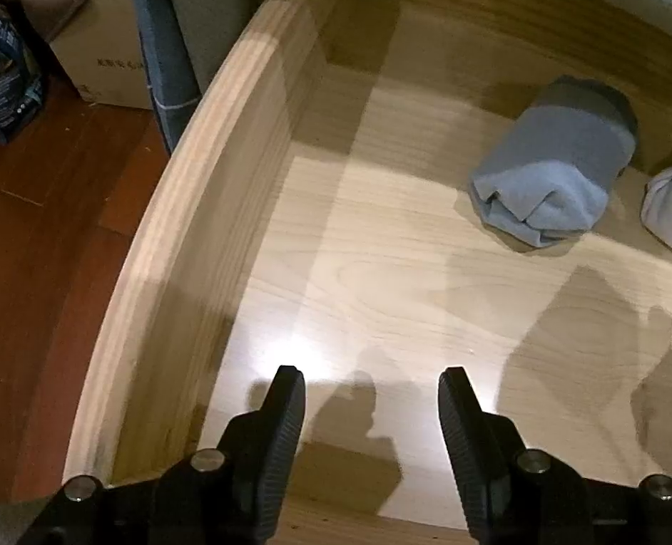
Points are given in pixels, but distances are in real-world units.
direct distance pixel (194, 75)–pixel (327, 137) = 72 mm.
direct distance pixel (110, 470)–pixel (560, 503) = 111 mm.
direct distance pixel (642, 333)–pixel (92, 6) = 597 mm.
